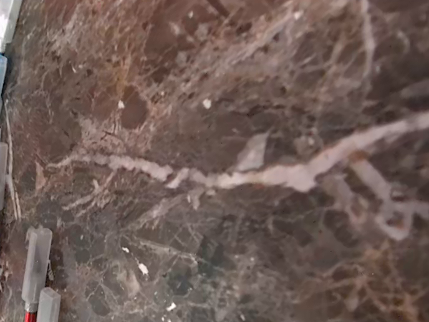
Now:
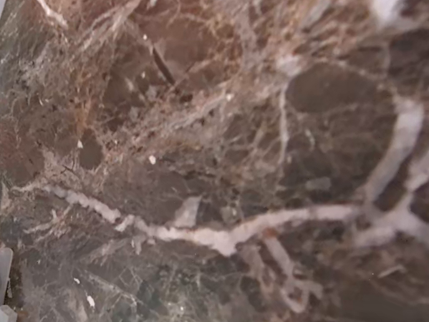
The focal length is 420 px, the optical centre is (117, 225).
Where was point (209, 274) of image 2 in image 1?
[284, 216]
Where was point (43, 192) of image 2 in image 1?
[82, 163]
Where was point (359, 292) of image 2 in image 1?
out of view
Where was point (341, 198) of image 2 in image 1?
out of view
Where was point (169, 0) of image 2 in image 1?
out of view
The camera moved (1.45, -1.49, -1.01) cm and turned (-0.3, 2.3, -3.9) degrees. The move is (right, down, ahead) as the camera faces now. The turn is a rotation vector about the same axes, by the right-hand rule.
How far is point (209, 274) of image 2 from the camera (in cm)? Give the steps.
Same point in image 1: (284, 216)
Lens distortion: small
With the camera's turn undone = (284, 216) rotated by (0.3, -2.3, 3.9) degrees = (265, 225)
Shift in x = 265 - 209 = 56 px
Pixels from centre = 265 - 117 = 148 px
Depth = (focal length * move right - pixels from centre * move ahead) / shift = (420 * 1.45 - 148 * (-1.01)) / 56 = (609 - (-149.48)) / 56 = 758.48 / 56 = 13.5 cm
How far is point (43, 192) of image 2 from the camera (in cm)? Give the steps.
Same point in image 1: (82, 163)
Lens distortion: small, but non-square pixels can throw off triangulation
Depth ~ 21.3 cm
